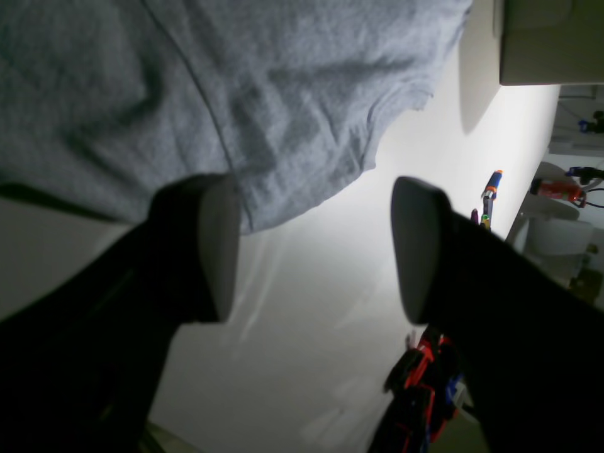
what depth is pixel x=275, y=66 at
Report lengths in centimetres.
24
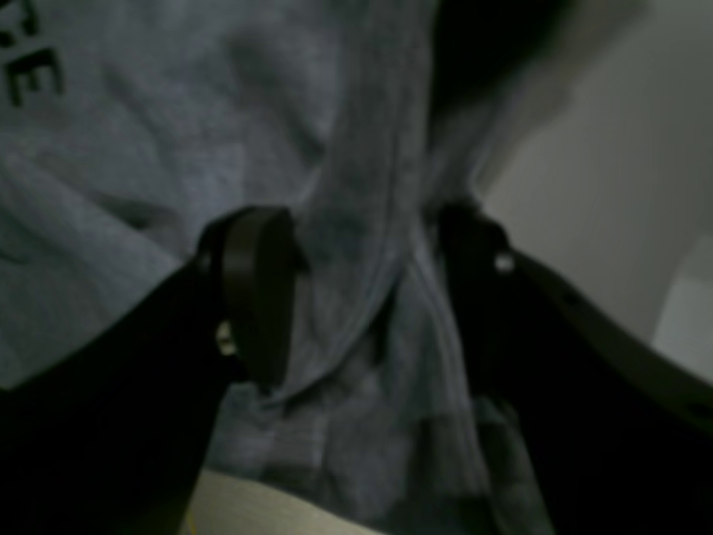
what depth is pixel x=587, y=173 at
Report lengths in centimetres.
10
